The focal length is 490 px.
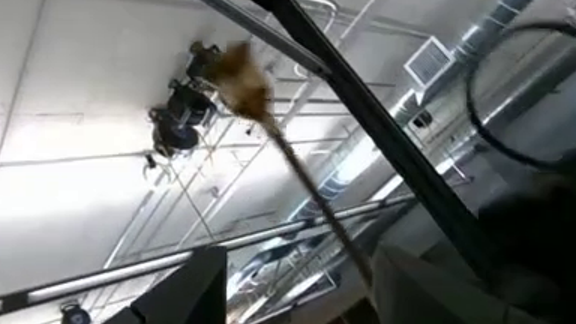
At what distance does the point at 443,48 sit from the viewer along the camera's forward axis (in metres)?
4.01

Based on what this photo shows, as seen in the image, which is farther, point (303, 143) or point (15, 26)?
point (303, 143)

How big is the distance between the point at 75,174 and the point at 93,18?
1130 mm

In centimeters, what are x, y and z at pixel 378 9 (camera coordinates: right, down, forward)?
(62.0, -104.9, 343.8)

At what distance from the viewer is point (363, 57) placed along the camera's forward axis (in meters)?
3.79

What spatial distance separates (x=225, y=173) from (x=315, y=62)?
3209 mm

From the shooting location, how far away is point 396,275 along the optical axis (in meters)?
0.09

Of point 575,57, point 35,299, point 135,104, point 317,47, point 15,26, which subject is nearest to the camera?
point 317,47

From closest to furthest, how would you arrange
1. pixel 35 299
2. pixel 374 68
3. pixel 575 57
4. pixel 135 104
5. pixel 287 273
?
pixel 35 299 → pixel 135 104 → pixel 374 68 → pixel 575 57 → pixel 287 273

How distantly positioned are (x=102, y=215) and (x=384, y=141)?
10.351 ft

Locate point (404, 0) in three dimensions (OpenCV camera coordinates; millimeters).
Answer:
(812, -1134, 3521)

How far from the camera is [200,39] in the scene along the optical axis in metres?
2.80

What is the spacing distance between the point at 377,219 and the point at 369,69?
6.807 feet

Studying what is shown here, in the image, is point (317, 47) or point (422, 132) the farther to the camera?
point (422, 132)

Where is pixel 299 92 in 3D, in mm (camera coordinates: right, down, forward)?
(80, -538, 3805)

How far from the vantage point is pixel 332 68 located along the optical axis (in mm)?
766

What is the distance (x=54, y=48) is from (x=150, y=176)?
1.34m

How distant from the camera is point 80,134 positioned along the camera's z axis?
2789 millimetres

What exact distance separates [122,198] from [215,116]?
99.6 cm

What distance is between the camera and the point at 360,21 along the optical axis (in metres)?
3.42

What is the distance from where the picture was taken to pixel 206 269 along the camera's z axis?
3.49 inches

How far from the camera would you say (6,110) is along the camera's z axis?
2375 mm
